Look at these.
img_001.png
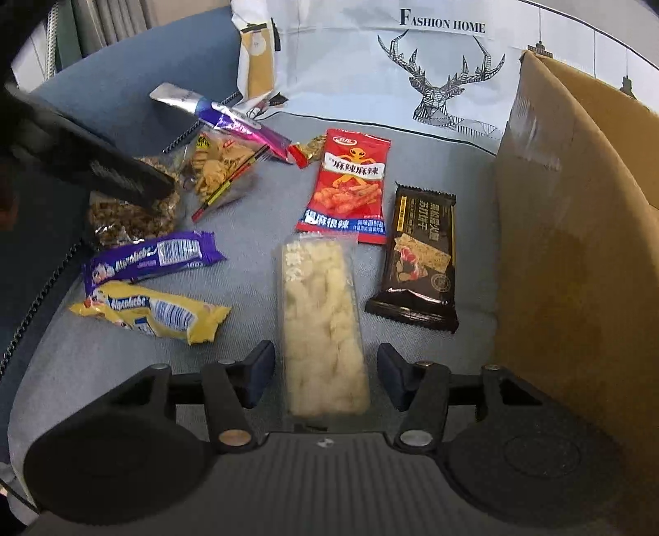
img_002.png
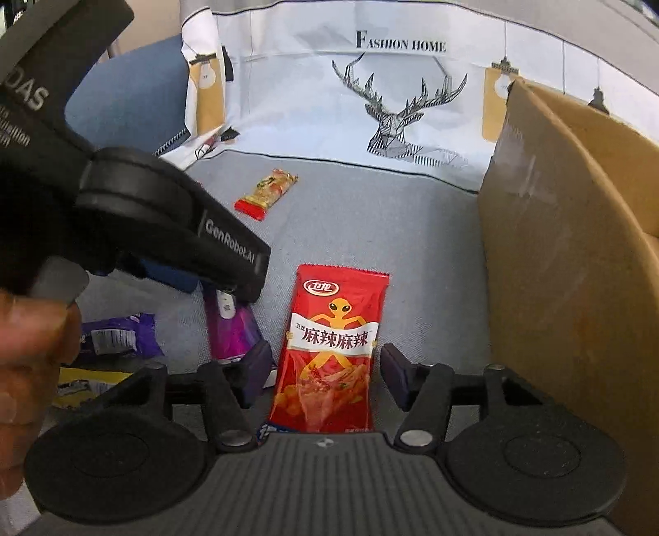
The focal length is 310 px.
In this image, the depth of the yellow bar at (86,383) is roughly 13 cm.
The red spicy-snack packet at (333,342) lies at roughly 15 cm from the camera.
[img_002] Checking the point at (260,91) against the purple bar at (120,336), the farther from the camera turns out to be the point at (260,91).
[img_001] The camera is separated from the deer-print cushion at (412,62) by 36 cm.
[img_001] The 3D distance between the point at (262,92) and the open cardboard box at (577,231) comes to 44 cm.
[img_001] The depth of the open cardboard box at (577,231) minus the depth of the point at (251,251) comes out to -13 cm.
